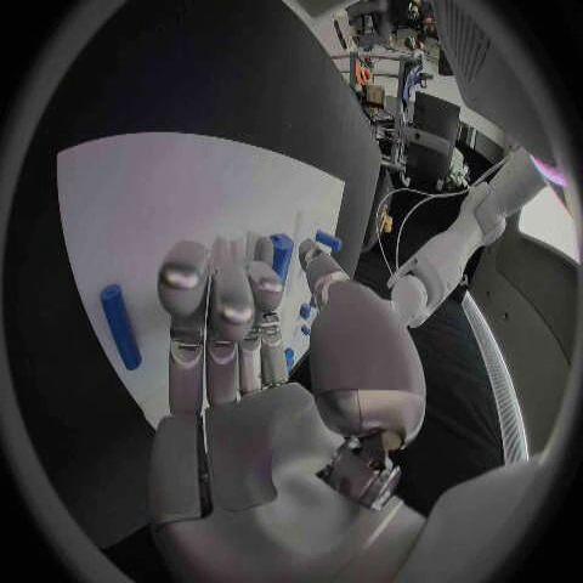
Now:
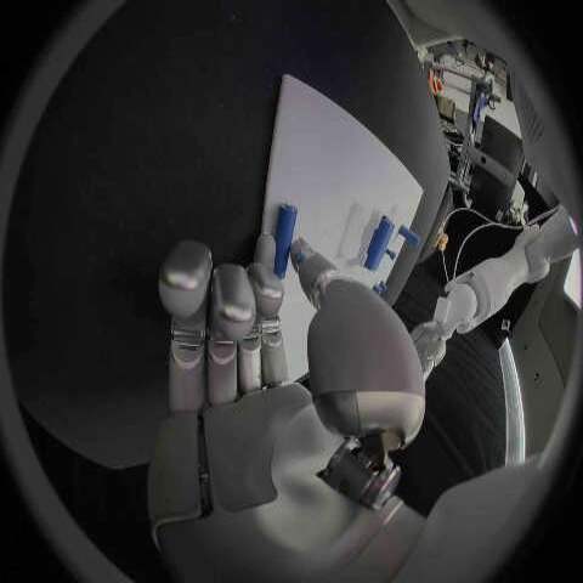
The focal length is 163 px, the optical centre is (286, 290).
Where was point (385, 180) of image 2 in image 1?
[268, 189]
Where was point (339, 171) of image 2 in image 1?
[169, 216]
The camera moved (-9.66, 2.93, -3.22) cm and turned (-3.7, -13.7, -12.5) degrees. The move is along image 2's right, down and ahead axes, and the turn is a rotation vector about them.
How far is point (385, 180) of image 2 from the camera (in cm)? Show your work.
In image 1: (268, 189)
Lens distortion: too large to triangulate
Estimated depth ≈ 17.7 cm
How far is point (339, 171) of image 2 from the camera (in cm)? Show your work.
In image 1: (169, 216)
Lens distortion: too large to triangulate
Estimated depth ≈ 13.6 cm
